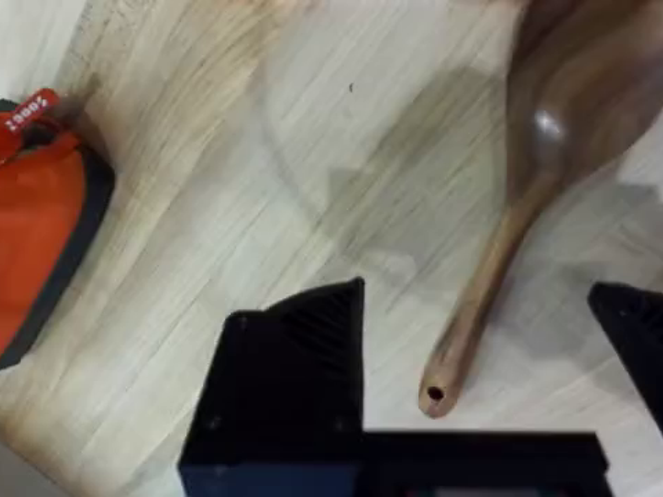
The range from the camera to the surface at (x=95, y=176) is 30.0 cm.
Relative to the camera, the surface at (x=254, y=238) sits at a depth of 29.9 cm.
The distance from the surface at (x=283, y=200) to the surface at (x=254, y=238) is 3.2 cm.
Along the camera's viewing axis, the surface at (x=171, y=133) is 28.8 cm out.
